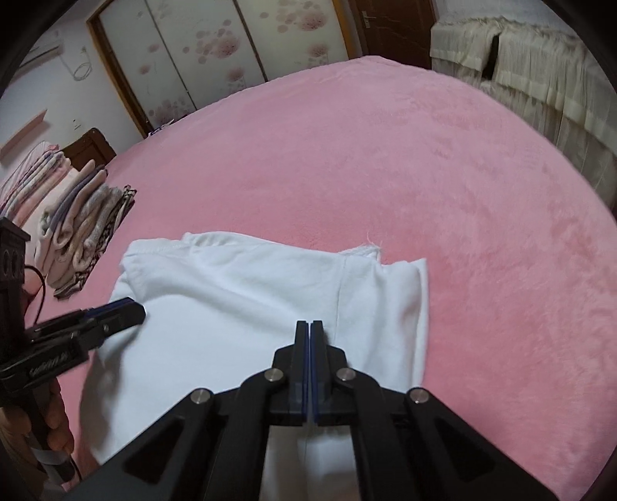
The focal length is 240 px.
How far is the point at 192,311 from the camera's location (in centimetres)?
15.8

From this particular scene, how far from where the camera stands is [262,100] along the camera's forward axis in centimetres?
61.1

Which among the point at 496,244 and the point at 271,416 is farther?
the point at 496,244

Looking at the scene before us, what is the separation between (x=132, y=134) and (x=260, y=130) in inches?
91.49

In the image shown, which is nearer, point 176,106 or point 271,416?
point 271,416

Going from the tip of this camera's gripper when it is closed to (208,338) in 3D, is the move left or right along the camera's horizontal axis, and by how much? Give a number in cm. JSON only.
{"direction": "left", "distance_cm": 6.9}

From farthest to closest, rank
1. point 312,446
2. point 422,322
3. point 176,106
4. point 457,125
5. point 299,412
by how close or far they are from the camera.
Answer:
point 176,106
point 457,125
point 422,322
point 312,446
point 299,412

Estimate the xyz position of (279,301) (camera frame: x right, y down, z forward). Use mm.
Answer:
(-19, 23, 146)

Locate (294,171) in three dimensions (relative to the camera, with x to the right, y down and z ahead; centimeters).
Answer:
(-1.8, -10.4, 24.7)

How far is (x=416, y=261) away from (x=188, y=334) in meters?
0.16

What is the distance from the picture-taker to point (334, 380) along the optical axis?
75 millimetres

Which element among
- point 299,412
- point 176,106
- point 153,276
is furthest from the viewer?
point 176,106

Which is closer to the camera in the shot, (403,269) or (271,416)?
(271,416)

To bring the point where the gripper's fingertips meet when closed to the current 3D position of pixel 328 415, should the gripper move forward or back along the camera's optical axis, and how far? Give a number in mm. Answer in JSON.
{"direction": "back", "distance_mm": 66}

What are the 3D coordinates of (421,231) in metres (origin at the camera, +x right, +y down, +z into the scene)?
(0.079, -0.024, 0.153)

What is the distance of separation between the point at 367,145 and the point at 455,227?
0.15 m

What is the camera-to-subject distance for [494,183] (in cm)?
15.9

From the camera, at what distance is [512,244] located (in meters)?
0.12

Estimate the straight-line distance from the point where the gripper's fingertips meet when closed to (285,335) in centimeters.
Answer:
1.6

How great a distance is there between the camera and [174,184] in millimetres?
366

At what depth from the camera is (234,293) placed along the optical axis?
15.6 cm

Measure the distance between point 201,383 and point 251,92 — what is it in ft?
3.89

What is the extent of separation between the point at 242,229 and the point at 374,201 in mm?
119

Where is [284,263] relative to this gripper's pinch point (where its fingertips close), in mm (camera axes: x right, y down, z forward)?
(-19, -38, 34)

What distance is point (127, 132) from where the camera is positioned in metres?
1.52

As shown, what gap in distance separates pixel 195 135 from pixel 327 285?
0.73 m

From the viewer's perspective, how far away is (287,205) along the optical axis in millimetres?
211
